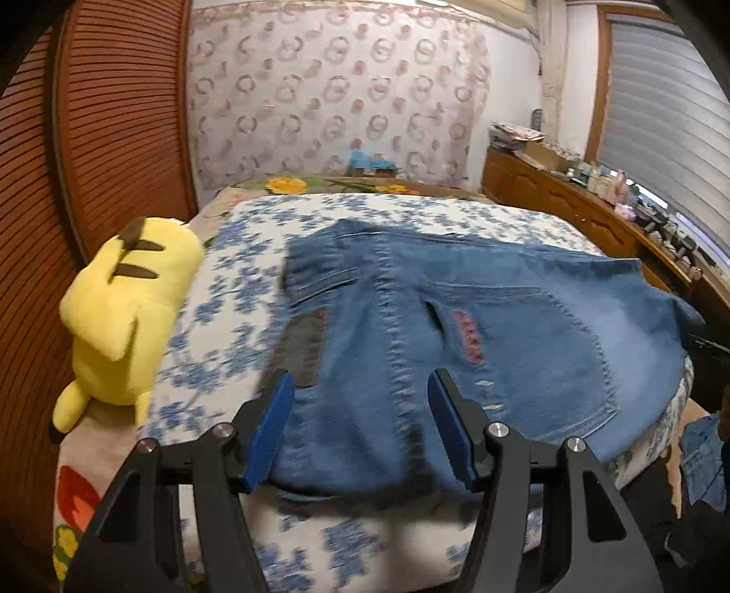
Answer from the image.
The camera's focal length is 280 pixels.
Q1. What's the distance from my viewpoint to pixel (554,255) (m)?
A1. 0.29 m

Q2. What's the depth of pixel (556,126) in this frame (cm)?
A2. 149 cm

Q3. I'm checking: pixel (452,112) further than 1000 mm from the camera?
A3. yep

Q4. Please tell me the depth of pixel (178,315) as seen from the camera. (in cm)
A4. 21 cm

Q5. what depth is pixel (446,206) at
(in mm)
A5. 447 mm

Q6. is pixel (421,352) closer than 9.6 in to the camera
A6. yep

